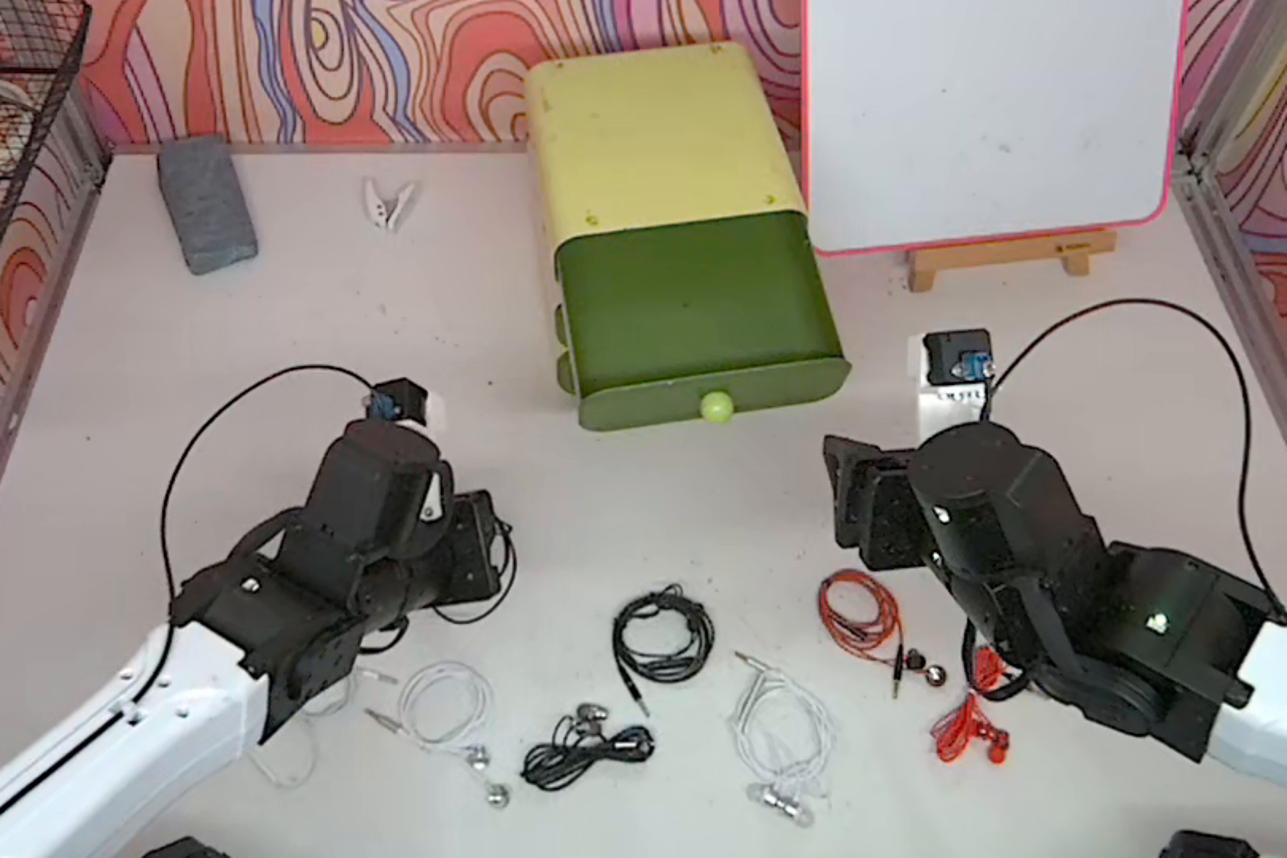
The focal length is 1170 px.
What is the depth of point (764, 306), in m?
0.891
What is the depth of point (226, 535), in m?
0.641
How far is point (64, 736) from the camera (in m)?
0.503
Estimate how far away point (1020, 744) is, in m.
0.850
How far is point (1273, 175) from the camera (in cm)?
115.2
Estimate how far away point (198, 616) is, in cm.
57.5
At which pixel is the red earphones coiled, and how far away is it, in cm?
(858, 612), 91.0 cm
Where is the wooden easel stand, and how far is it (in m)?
(1076, 252), 1.090 m
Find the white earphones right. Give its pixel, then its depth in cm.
(786, 733), 85.4 cm
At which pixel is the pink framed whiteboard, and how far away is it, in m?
(958, 86), 1.022 m
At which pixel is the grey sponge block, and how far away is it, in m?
(204, 185), 1.161 m
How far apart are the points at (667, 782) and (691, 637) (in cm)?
10.3
